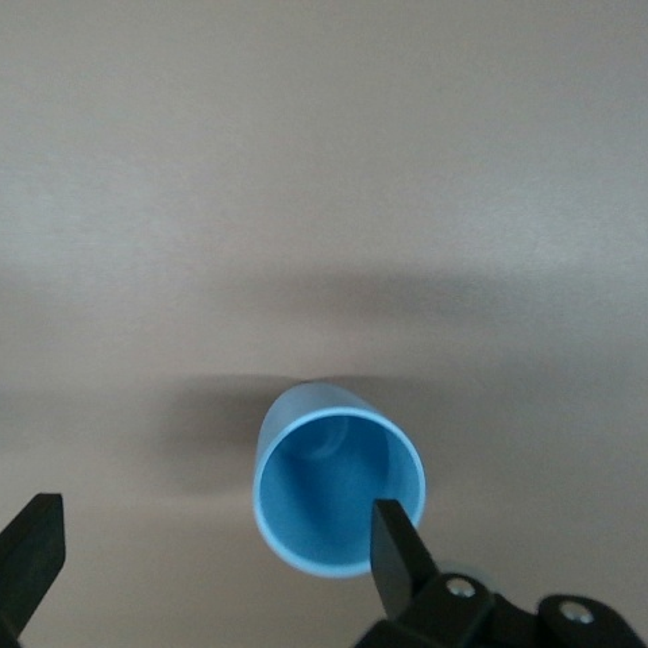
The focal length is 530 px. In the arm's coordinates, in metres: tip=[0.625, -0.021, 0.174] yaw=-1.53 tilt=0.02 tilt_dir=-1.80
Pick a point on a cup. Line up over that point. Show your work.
Cup: at (338, 492)
Spot straight below the gripper: (230, 403)
Offset right in the image ~ 0.061 m
Offset up in the image ~ -0.044 m
Image right, in the arm's axes = (cos(yaw), sin(yaw)) = (cos(-1.53), sin(-1.53)) = (0.041, -0.999)
Image up, in the arm's axes = (-sin(yaw), cos(yaw)) = (0.999, 0.041)
Move = offset right * image right + offset up * image up = 0.061 * (0.041, -0.999) + (-0.044) * (0.999, 0.041) = (-0.041, -0.063) m
Target = tip + move = (0.625, -0.021) + (-0.041, -0.063) = (0.584, -0.084) m
Length of the move = sqrt((-0.041)**2 + (-0.063)**2) = 0.075 m
Lined up before moving (within 0.02 m)? 0.075 >= 0.02, so no
